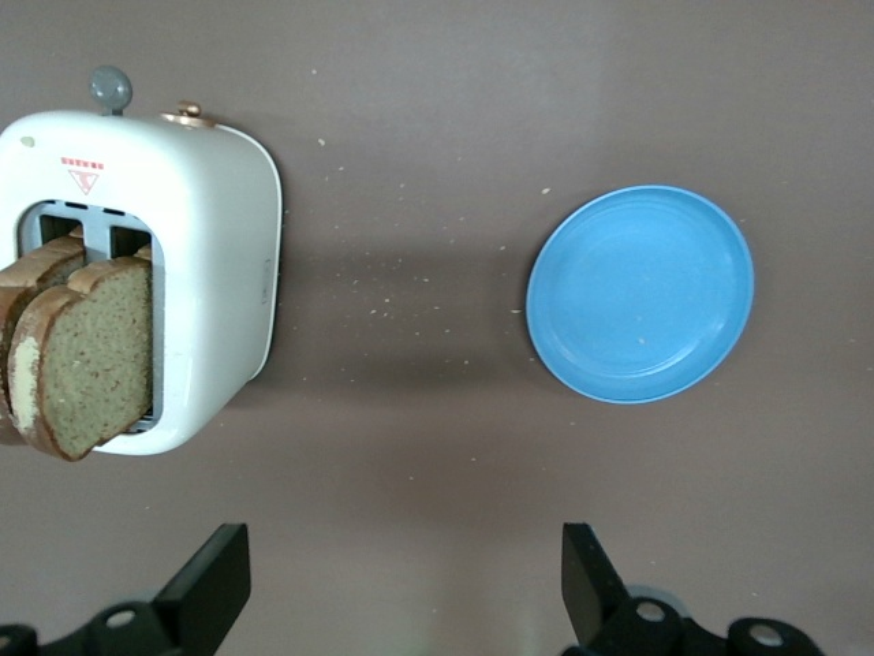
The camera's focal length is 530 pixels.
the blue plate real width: 20.0 centimetres
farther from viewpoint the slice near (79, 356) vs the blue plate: the blue plate
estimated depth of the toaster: 30.9 centimetres
